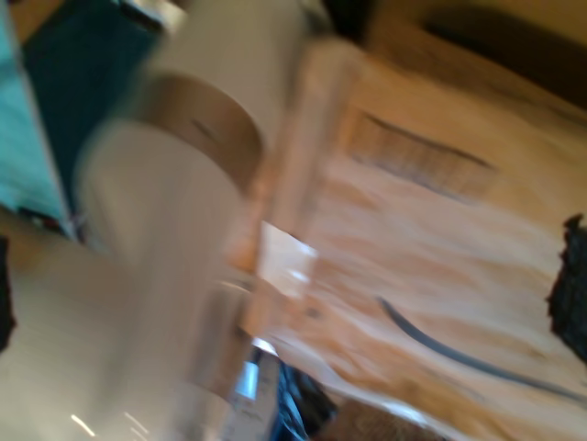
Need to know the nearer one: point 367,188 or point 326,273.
point 367,188
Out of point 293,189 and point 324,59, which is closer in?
point 324,59
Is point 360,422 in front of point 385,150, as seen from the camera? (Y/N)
N
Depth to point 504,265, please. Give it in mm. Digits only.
432
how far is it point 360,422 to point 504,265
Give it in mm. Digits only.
1259
